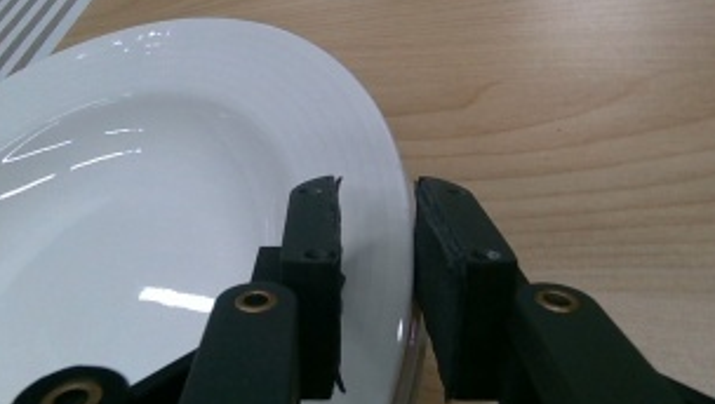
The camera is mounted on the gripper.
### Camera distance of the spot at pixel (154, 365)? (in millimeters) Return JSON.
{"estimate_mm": 144}

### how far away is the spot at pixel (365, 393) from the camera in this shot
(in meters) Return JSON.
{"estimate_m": 0.085}

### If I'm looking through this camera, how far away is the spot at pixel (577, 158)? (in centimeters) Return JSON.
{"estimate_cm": 17.5}

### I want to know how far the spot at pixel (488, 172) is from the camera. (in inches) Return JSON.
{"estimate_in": 7.1}

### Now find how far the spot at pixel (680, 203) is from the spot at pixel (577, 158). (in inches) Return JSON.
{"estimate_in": 1.3}

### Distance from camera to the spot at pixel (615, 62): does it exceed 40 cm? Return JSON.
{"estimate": false}

